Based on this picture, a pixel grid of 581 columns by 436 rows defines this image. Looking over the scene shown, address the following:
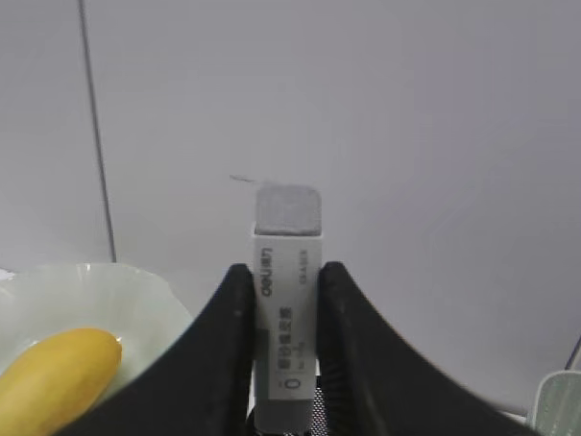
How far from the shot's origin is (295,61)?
313mm

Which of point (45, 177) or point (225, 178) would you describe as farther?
point (45, 177)

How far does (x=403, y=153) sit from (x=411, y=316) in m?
0.139

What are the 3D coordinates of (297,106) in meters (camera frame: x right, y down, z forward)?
(0.005, -0.078, 0.326)

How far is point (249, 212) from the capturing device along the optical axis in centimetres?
37.9

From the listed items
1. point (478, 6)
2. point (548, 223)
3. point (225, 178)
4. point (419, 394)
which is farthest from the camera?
point (225, 178)

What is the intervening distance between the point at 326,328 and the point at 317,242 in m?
0.019

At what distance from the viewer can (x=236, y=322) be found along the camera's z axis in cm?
9.1

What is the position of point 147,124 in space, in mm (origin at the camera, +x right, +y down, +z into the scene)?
(-113, -74, 372)

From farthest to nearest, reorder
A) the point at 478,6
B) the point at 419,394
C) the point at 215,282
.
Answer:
the point at 215,282 > the point at 478,6 > the point at 419,394

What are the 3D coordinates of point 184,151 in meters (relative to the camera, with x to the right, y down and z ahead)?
(-0.084, -0.053, 0.372)

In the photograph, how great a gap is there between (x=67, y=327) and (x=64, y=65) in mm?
227

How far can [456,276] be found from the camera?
1.153ft

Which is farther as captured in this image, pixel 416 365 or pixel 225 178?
pixel 225 178

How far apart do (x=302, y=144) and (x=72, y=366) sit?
229 millimetres

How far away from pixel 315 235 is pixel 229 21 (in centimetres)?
25.5

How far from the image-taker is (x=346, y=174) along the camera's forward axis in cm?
33.8

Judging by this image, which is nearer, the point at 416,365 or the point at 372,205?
the point at 416,365

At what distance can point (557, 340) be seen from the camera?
1.159 ft

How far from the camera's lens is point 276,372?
0.378 feet

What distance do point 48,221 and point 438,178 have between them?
363 mm

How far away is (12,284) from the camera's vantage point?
0.426 m

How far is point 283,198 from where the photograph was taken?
10.9 cm
